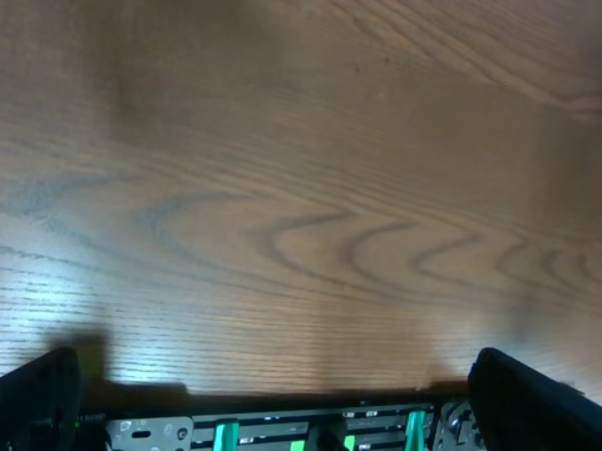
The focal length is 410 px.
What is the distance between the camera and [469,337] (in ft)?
1.786

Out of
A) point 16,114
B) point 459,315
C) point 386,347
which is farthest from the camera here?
point 459,315

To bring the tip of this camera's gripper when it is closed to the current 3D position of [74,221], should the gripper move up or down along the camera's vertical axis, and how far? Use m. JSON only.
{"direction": "up", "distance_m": 0.037}

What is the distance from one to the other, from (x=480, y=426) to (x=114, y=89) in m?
0.332

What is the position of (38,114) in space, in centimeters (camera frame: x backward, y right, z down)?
(-29.5, -20.0, -8.5)

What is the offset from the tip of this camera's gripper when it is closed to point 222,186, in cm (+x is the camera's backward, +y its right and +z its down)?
(-27.4, -6.5, -7.0)

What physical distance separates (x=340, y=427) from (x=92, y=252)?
310 mm

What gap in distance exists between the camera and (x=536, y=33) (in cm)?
52.3

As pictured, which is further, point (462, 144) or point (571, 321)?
point (571, 321)

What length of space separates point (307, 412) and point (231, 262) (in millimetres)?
180

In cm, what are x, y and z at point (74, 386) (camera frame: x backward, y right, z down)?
(-9.2, -5.3, 3.8)

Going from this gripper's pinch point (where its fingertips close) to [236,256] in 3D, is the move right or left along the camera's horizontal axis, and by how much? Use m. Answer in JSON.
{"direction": "left", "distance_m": 0.054}

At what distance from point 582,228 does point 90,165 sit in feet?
2.164

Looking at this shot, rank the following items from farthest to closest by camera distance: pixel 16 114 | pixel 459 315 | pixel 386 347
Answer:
pixel 459 315 → pixel 386 347 → pixel 16 114

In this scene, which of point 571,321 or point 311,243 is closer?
point 311,243

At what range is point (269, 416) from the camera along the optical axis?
1.323 ft

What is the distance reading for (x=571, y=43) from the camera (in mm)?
555

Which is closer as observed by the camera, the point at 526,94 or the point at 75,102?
the point at 75,102

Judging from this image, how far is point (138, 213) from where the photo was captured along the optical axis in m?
0.338

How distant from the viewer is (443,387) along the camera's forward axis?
1.752 ft

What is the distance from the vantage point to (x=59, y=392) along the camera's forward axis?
0.084 m

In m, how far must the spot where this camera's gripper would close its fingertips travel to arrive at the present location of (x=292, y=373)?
0.357

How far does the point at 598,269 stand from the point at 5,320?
778mm

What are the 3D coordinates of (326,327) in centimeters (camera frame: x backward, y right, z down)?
(-44.1, 2.7, 11.0)

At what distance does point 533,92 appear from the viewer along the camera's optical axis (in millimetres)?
536

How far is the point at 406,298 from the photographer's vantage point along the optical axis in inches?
19.16

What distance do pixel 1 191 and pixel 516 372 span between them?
344 mm
